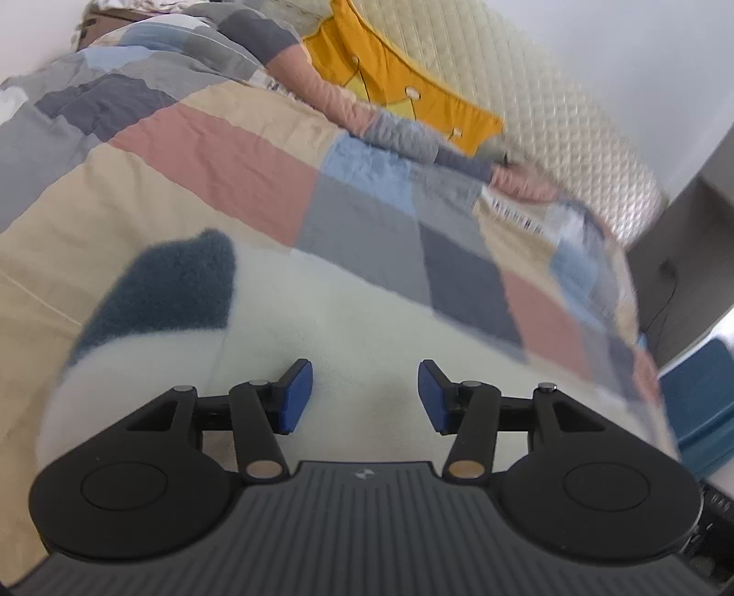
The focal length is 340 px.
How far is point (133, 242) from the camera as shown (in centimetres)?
22.4

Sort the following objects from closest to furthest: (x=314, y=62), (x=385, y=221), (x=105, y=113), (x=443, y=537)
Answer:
1. (x=443, y=537)
2. (x=105, y=113)
3. (x=385, y=221)
4. (x=314, y=62)

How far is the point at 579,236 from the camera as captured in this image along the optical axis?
86.8 cm

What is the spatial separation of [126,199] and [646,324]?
203.3cm

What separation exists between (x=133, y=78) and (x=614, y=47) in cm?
154.8

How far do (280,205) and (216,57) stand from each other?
0.412m

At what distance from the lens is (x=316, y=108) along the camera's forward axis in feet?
2.003

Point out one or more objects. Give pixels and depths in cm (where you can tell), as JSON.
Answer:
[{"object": "yellow cushion", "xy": [413, 96], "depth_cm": 85.5}, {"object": "fluffy white garment", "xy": [349, 320]}, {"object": "patchwork quilt", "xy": [220, 160], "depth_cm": 36.6}, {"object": "cream quilted headboard", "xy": [551, 105], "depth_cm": 96.2}, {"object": "blue box", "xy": [702, 404]}]

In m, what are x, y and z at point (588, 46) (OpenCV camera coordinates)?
(0.838, -0.921, 0.873)

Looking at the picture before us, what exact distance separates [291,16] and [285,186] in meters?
0.878

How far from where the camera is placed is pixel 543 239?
29.35 inches

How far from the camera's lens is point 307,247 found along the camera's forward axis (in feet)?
1.154

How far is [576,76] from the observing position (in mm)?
961

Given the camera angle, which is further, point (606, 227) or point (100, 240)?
point (606, 227)

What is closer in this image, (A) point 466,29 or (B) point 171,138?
(B) point 171,138

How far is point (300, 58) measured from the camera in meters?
0.555

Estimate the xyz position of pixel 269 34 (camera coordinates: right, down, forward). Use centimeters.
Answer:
(-19.6, -49.3, 52.3)

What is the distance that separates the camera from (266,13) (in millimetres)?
840
